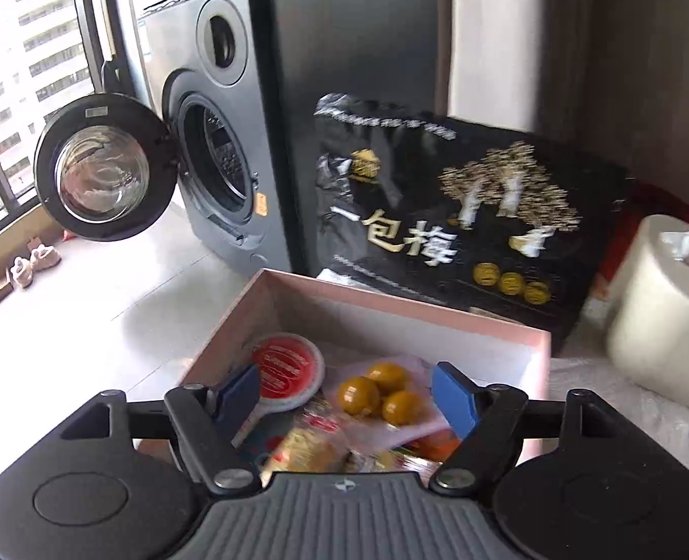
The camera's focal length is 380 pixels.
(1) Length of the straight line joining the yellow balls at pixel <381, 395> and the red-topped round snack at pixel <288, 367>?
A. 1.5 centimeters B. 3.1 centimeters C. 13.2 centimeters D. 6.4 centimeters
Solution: D
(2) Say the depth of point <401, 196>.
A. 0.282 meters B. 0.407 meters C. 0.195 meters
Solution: A
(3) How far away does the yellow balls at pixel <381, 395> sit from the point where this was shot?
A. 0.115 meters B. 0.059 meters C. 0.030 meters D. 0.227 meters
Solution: D
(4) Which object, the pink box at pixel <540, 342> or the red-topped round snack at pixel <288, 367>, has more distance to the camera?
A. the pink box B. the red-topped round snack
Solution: B
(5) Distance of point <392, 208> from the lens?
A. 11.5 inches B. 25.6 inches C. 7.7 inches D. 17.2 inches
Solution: A
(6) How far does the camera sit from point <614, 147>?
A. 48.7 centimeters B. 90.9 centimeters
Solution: A
